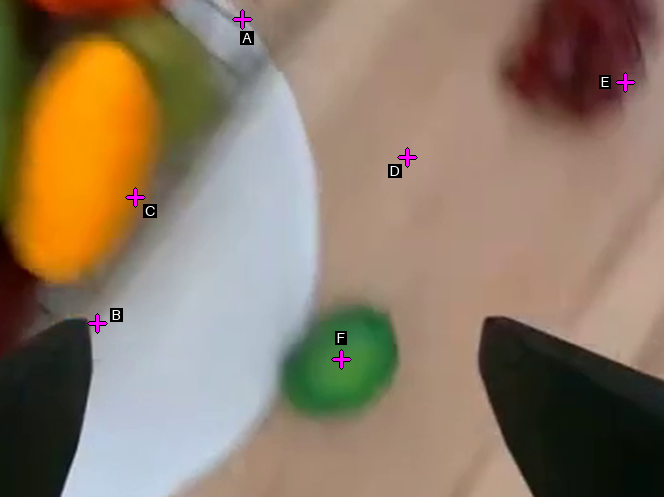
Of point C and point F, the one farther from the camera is point F.
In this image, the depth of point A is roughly 0.351 m.
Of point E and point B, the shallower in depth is point B.
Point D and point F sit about 0.133 m from each other.
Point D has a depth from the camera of 0.370 m.
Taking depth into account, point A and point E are 0.218 m apart.
